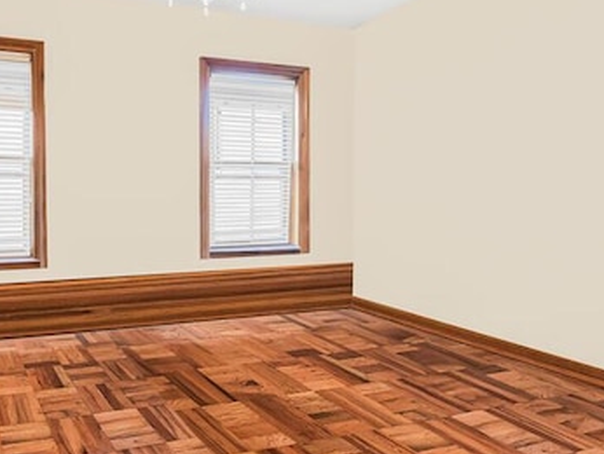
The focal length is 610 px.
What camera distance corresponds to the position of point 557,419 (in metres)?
3.14

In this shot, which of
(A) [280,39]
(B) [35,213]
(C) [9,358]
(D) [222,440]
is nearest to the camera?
(D) [222,440]

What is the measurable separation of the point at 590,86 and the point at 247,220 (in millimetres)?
3057

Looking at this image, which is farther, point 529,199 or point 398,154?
point 398,154

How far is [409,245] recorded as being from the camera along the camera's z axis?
536 cm

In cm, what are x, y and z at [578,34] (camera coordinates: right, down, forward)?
(167, -118, 385)

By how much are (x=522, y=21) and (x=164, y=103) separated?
283cm

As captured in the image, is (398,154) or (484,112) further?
(398,154)

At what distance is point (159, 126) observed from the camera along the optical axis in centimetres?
512

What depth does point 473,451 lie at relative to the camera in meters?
2.71

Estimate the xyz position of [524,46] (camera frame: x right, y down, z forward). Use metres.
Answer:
(1.48, -1.22, 4.22)

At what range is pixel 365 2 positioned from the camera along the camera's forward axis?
5.21 m

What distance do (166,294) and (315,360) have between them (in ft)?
5.53

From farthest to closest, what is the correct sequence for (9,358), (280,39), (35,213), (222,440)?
(280,39) > (35,213) > (9,358) > (222,440)

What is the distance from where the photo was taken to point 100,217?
493cm

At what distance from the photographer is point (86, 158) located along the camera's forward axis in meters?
4.84

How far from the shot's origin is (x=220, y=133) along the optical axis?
5.53 metres

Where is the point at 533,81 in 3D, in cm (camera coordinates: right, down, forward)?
(152, -97, 416)

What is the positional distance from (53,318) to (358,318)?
2.60 m

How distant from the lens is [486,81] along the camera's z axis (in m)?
4.53

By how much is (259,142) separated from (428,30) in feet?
5.83

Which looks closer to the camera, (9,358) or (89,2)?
(9,358)

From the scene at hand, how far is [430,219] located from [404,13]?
180 centimetres
